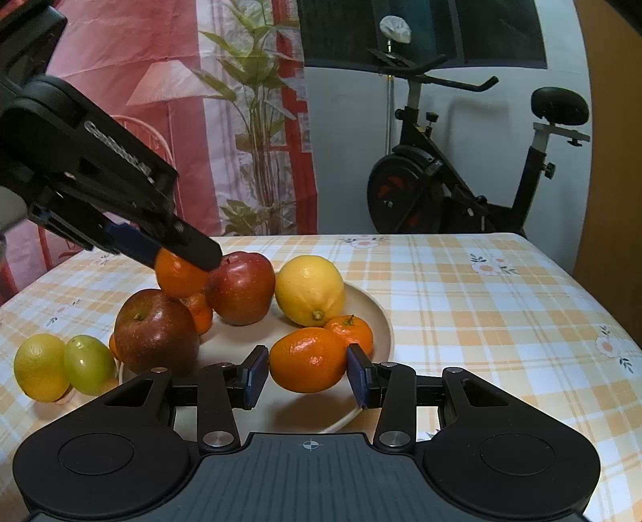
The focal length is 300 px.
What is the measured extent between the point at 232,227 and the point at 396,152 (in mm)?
795

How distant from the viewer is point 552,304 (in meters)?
0.23

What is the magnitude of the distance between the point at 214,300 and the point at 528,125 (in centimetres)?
128.4

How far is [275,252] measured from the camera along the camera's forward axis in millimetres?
410

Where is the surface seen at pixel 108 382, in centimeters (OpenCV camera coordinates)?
(-15.2, 7.6, 18.2)

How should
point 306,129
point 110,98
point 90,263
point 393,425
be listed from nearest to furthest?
point 393,425 < point 90,263 < point 110,98 < point 306,129

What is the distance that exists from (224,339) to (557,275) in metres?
0.38

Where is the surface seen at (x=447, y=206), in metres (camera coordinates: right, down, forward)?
(0.561, -0.303, 1.087)

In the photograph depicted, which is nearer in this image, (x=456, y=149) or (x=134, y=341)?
(x=134, y=341)

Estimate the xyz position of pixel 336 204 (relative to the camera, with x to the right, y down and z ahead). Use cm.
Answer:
(14.5, -40.2, 152.4)

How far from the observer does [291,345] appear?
5.06 inches

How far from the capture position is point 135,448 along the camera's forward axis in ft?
0.16

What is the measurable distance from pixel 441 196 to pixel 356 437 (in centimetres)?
122.6

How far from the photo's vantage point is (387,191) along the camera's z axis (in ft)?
4.33

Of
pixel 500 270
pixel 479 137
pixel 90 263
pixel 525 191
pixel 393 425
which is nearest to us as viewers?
pixel 393 425

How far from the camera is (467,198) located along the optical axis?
805 mm

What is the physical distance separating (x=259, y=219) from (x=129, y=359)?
832 millimetres

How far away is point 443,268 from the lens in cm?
32.1

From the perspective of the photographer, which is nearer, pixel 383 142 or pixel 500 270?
pixel 500 270

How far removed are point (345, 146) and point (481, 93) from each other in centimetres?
74.1

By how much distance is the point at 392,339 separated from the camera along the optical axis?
18.1 cm

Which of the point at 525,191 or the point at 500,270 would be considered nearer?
the point at 500,270

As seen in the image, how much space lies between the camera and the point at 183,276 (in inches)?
6.58
